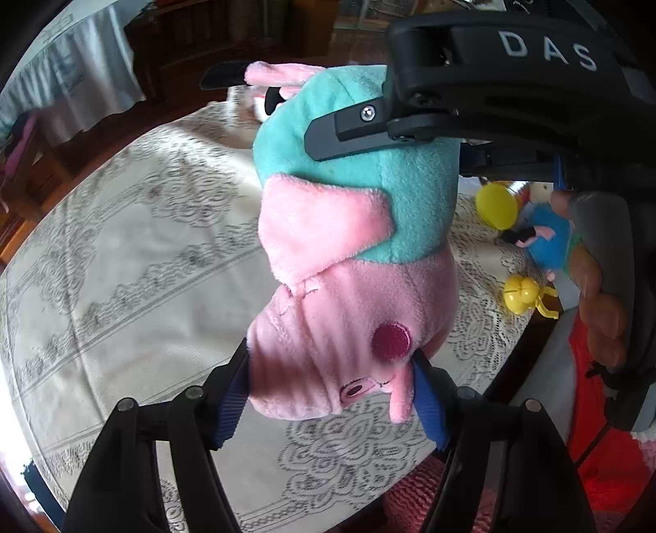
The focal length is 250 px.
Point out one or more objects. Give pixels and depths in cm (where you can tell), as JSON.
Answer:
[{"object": "plush pig", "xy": [353, 230], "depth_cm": 8.7}, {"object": "lace-covered bench", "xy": [123, 263]}]

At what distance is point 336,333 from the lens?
0.308ft

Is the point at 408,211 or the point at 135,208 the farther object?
the point at 135,208

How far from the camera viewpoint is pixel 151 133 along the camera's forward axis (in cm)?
25.9

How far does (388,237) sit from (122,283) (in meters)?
0.274

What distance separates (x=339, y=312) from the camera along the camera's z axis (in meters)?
0.095

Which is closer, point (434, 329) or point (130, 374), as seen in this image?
point (434, 329)

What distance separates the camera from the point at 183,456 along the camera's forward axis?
0.150ft

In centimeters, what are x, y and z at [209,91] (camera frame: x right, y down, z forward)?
(-63.2, -99.5, 96.0)

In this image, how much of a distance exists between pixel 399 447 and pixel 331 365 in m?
0.189

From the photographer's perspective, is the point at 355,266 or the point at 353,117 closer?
the point at 353,117

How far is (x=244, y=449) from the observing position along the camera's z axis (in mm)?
184

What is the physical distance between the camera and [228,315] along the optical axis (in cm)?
22.2

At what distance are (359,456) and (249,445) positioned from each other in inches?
4.12

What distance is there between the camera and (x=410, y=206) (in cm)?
8.6

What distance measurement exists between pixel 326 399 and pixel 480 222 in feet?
1.137

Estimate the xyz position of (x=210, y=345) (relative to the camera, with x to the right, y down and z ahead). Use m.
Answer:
(-0.109, 0.063, 0.210)

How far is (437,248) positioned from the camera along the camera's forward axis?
0.098 meters
